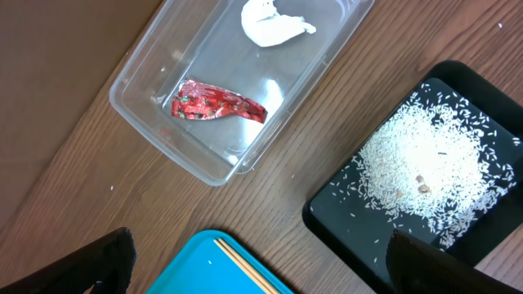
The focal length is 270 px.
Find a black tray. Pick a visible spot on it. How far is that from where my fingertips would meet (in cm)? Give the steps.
Where the fingertips would meet: at (258, 243), depth ≈ 9.5 cm
Black tray: at (328, 203), depth ≈ 36.9 cm
Ahead = object depth - fingertip depth = 36.9 - 9.5 = 27.4 cm
Right of the fingertips ≈ 9.6 cm
Down from the fingertips ≈ 4.6 cm
Distance = sqrt(ahead^2 + right^2 + down^2) = sqrt(27.4^2 + 9.6^2 + 4.6^2) = 29.4 cm
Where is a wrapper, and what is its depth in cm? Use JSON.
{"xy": [217, 104], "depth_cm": 37.2}
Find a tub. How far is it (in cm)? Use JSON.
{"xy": [155, 60], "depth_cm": 34.8}
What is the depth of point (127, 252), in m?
0.091
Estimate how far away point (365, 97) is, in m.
0.365
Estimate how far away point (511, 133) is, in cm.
32.8
